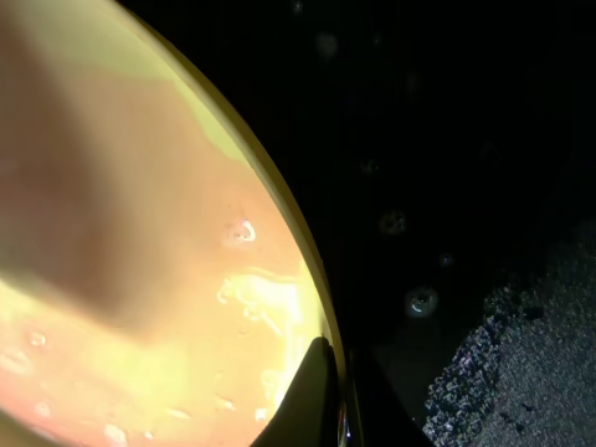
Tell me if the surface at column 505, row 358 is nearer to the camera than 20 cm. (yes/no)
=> yes
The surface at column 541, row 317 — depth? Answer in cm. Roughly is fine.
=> 8 cm
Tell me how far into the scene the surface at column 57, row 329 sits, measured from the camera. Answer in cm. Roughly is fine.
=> 12 cm
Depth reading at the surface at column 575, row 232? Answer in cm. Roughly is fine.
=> 7 cm
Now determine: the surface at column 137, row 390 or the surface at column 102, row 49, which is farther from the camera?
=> the surface at column 137, row 390
